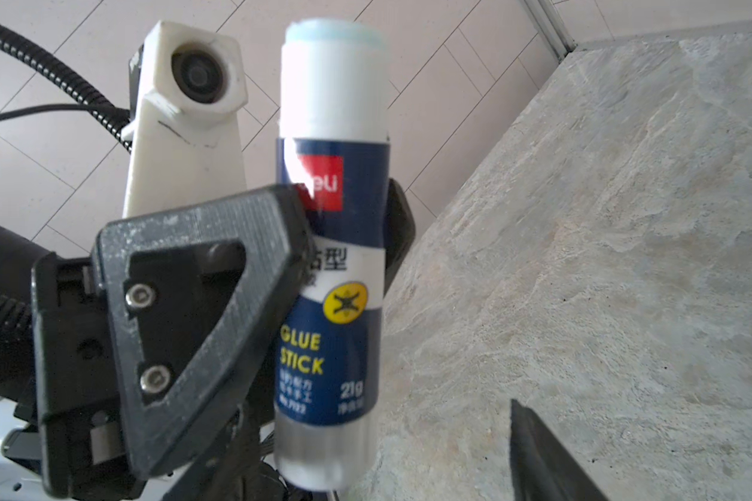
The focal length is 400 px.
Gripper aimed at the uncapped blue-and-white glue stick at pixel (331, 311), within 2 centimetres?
no
